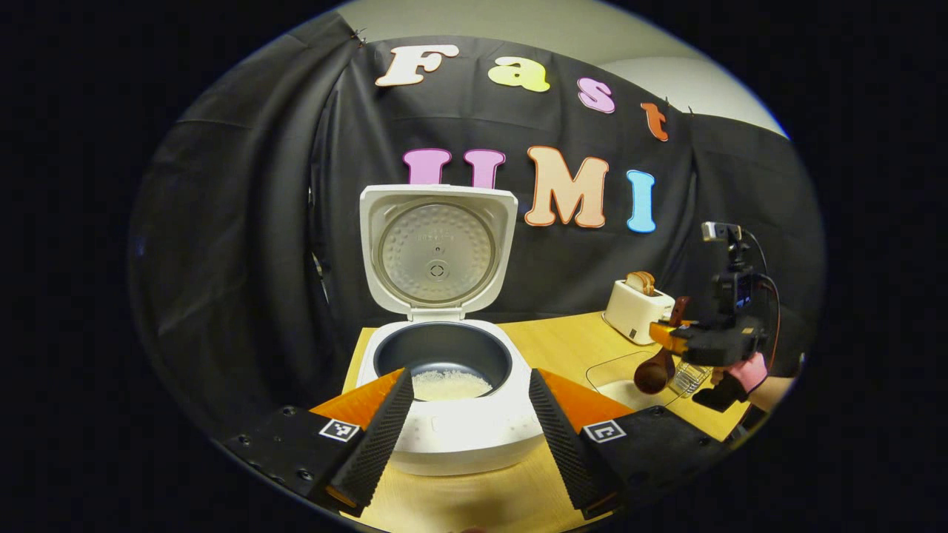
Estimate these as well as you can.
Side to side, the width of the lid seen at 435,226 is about 22 centimeters.
